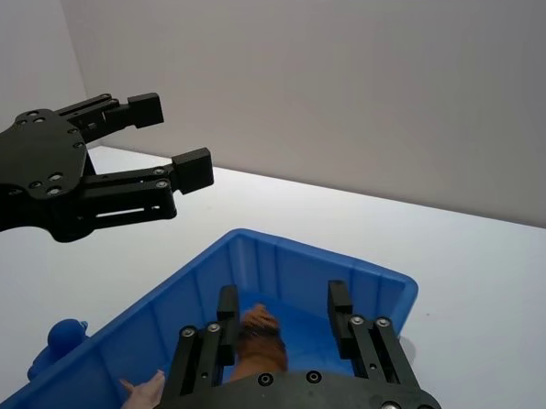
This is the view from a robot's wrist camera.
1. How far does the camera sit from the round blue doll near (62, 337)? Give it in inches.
11.5 inches
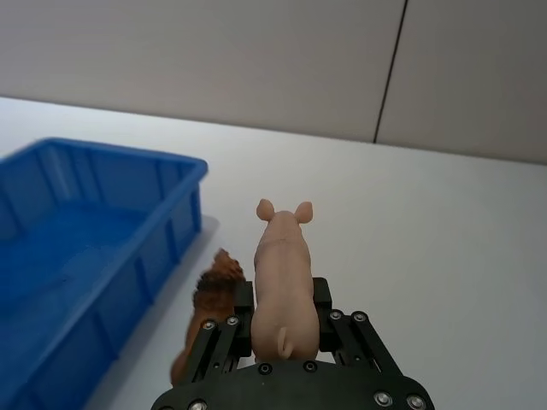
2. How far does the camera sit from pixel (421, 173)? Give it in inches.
18.3 inches
